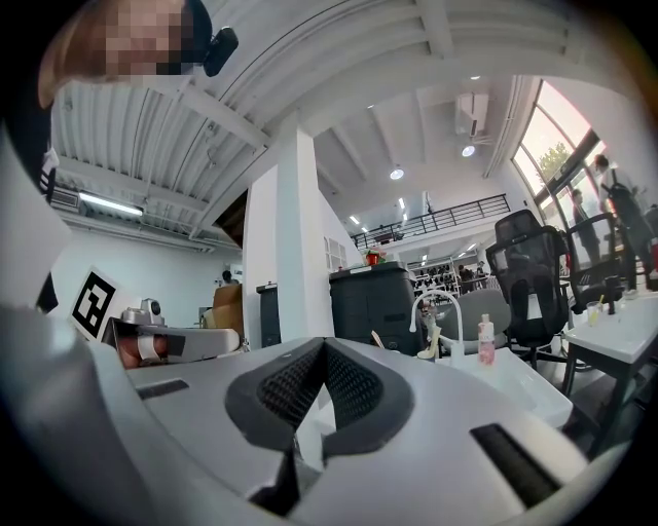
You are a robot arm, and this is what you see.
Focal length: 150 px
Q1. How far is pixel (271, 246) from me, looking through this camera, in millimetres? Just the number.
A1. 1879

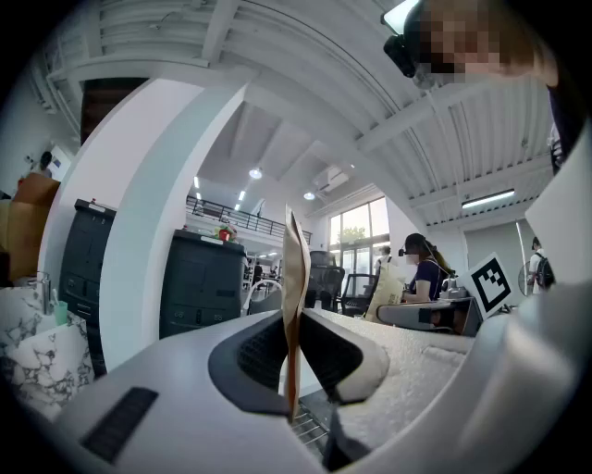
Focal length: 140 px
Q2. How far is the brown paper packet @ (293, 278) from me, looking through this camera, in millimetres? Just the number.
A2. 86

